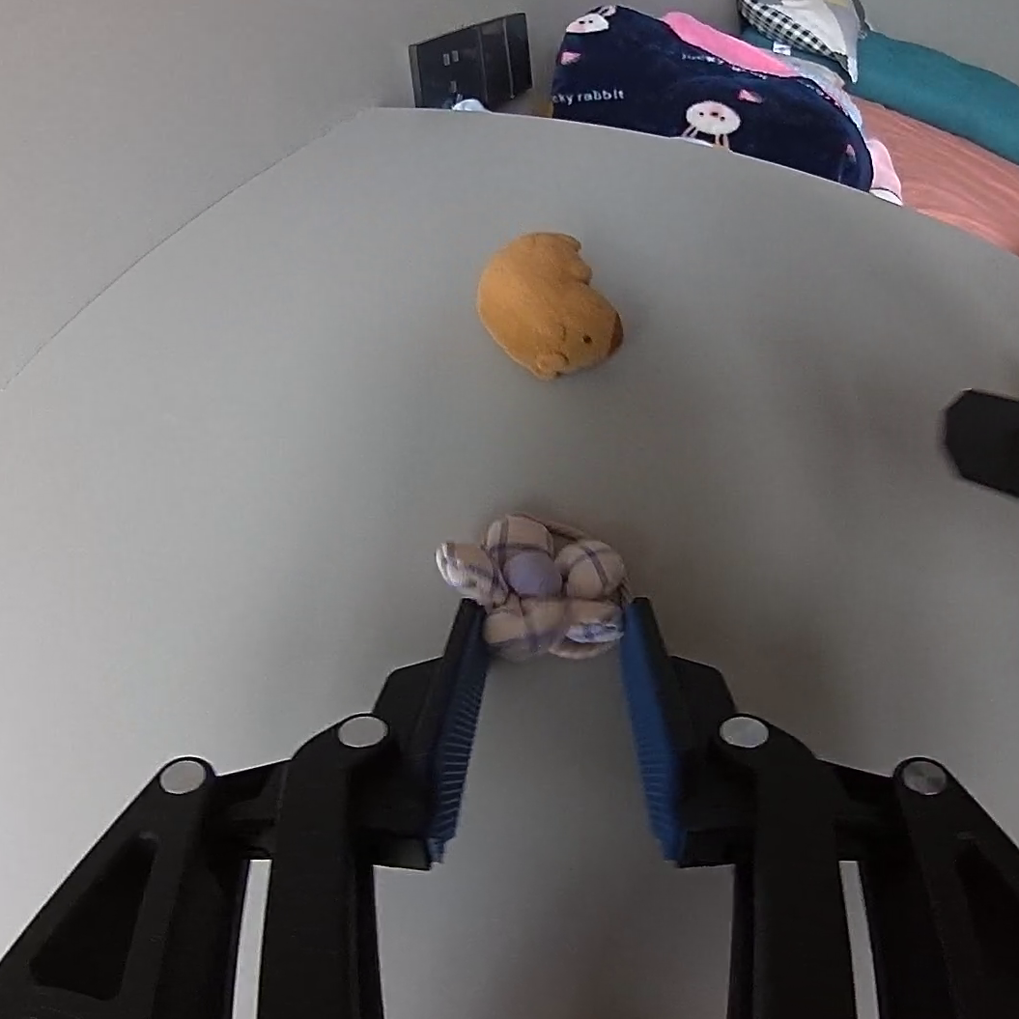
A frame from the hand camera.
Input: whats closer to the camera the navy rabbit-print blanket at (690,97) or the plaid fabric flower
Output: the plaid fabric flower
Input: how far between the navy rabbit-print blanket and the table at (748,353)
Give it in centimeters.
Output: ~37.8cm
Input: Please work out how wide the bear toy is. Give it in centimeters.
Output: ~3.3cm
